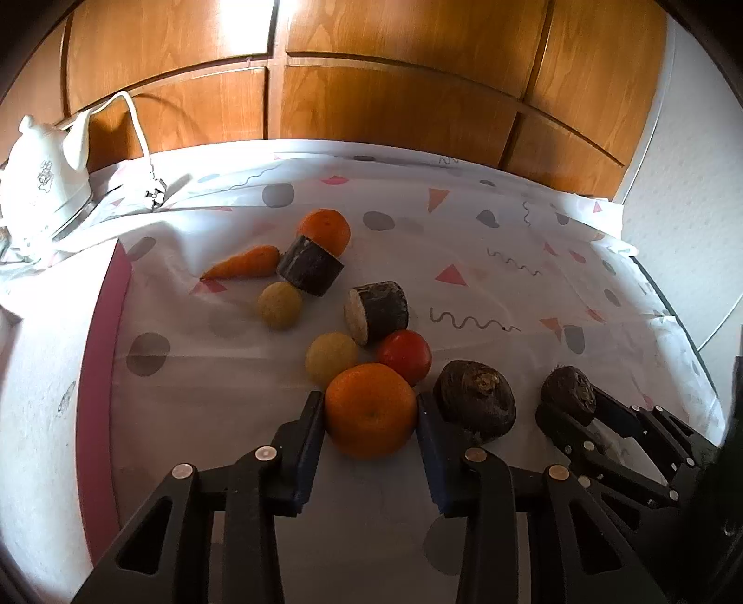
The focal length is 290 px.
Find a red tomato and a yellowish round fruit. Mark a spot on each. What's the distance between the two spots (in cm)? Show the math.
Red tomato: pixel (404, 355), depth ≈ 13.9 cm
Yellowish round fruit: pixel (330, 357), depth ≈ 13.5 cm
Offset in the image plane ≈ 3.5 cm
Depth offset = 13.9 - 13.5 = 0.4 cm
Distance = √(offset in the image plane² + depth offset²) = √(3.5² + 0.4²) = 3.5 cm
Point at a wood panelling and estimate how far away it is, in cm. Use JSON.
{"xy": [394, 102], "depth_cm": 31.4}
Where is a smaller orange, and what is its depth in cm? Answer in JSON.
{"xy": [325, 230], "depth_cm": 18.8}
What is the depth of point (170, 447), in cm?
10.1
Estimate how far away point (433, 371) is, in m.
0.159
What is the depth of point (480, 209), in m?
0.293
